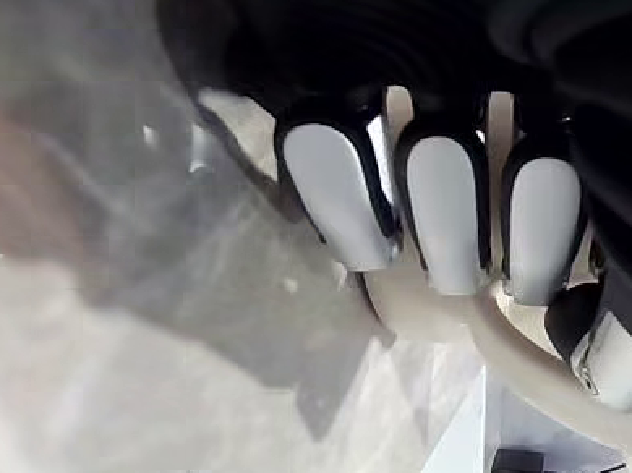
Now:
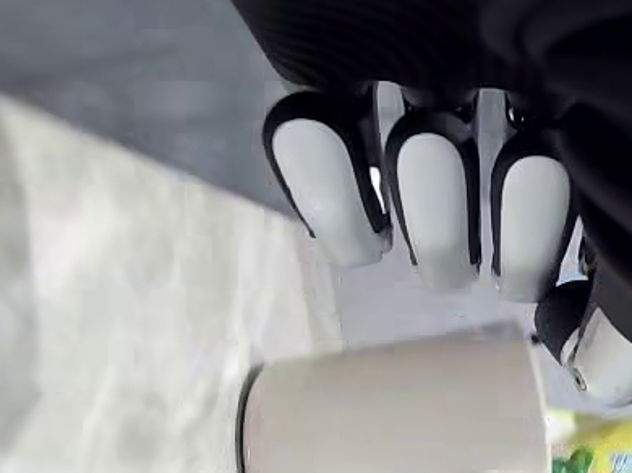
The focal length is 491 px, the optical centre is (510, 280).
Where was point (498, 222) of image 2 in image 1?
on the gripper
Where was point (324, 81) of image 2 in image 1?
on the gripper
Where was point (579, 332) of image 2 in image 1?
on the gripper
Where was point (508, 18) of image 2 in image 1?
on the gripper
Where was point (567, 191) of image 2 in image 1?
on the gripper
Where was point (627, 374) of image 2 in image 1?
on the gripper
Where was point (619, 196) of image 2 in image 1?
on the gripper
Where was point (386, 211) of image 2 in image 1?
on the gripper
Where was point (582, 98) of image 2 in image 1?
on the gripper
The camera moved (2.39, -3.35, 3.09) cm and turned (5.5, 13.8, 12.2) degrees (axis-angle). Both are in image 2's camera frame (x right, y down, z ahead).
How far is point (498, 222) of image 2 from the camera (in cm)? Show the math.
Same point in image 1: it moves with the camera, so can't triangulate
Depth ≈ 10.4 cm
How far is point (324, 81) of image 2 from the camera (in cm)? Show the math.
Same point in image 1: it moves with the camera, so can't triangulate
Depth ≈ 8.7 cm
